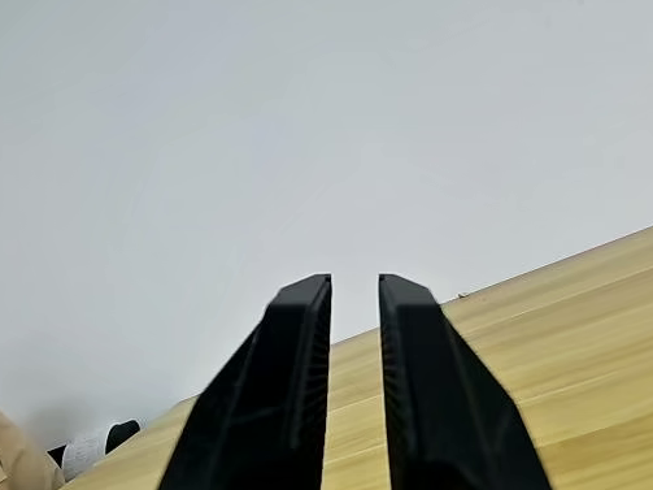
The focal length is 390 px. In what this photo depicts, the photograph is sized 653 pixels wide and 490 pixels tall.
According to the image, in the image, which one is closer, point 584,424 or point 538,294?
point 584,424

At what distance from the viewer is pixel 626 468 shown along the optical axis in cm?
22.2

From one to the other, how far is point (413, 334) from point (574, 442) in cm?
27.2

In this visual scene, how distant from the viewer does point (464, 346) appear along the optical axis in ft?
0.213

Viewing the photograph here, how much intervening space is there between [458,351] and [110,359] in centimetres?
96.4

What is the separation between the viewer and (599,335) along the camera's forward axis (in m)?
0.383

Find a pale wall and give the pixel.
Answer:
(310, 65)

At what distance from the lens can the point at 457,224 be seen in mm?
683

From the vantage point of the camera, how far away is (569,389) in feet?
1.043

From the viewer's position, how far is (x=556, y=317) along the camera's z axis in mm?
466

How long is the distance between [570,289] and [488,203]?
0.195 m

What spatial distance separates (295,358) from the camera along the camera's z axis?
63 mm

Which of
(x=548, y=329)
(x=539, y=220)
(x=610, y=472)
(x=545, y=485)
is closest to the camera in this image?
(x=545, y=485)

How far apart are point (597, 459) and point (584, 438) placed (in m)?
0.023

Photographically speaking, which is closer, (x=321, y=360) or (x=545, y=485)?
(x=545, y=485)

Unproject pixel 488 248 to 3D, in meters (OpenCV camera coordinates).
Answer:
(0.285, 0.007, 0.678)

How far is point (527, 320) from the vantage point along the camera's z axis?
49.0 cm

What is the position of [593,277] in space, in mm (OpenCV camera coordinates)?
(376, 46, 540)
